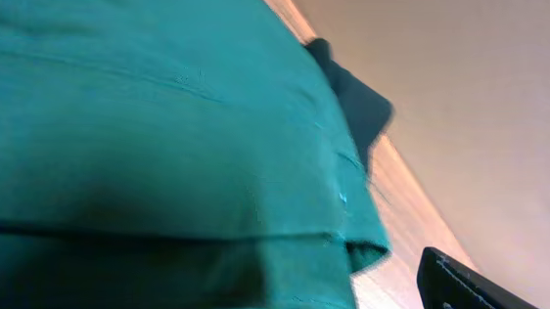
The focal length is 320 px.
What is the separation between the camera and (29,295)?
0.097 meters

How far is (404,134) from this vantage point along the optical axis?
0.362 metres

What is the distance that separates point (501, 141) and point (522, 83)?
2.72 inches

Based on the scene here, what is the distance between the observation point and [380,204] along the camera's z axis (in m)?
0.358

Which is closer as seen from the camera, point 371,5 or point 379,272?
point 371,5

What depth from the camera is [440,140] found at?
34.0 centimetres

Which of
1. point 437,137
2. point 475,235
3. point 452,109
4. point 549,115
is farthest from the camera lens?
point 475,235

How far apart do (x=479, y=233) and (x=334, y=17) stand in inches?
13.64

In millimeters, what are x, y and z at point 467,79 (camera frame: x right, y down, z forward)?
(170, -66, 273)

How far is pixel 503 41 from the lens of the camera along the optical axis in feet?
0.772

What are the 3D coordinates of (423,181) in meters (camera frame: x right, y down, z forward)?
(0.192, 0.035, 0.404)

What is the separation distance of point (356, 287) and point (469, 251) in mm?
248

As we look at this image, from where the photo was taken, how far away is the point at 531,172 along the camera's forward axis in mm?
306

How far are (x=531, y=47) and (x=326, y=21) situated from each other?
171 mm

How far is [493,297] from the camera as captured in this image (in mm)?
63

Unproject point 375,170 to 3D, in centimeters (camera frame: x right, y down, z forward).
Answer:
(11.4, 1.8, 35.8)

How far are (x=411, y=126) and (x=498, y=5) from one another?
14.9 cm

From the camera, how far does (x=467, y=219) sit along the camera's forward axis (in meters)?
0.413

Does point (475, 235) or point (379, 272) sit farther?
point (475, 235)

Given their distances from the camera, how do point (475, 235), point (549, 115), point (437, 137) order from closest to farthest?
point (549, 115), point (437, 137), point (475, 235)

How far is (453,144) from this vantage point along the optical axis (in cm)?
33.5

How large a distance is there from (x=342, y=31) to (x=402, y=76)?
7.4 centimetres
